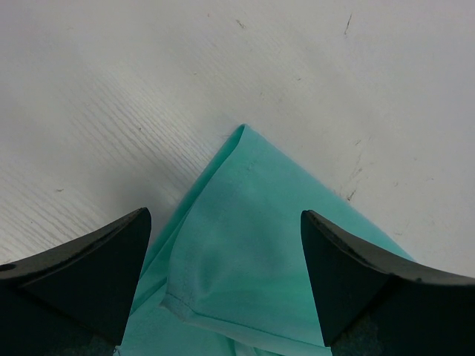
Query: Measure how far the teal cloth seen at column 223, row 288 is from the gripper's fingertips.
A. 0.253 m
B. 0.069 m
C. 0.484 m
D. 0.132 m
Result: B
